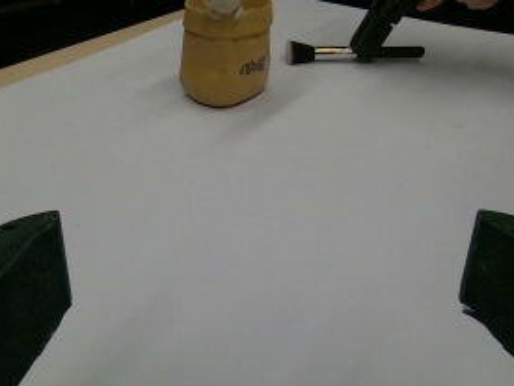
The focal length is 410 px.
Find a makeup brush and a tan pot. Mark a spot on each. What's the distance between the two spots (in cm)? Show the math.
Makeup brush: pixel (304, 53), depth ≈ 43.1 cm
Tan pot: pixel (224, 71), depth ≈ 34.0 cm
Offset across the image ≈ 9.9 cm
Depth offset = 43.1 - 34.0 = 9.1 cm
Straight-line distance = √(offset across the image² + depth offset²) = √(9.9² + 9.1²) = 13.4 cm
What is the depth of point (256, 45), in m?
0.340
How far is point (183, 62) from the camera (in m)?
0.356
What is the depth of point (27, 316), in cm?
7.8
